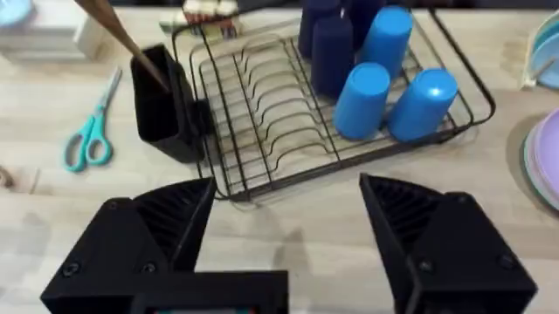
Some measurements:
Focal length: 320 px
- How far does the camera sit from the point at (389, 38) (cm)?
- about 44.6 cm
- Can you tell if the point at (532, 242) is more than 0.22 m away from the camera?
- yes
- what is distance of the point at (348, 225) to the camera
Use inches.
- about 18.3 in
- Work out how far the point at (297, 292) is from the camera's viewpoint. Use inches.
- about 17.1 in
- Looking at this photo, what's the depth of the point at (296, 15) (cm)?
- about 62.7 cm
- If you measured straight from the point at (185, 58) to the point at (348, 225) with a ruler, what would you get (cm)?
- about 42.2 cm
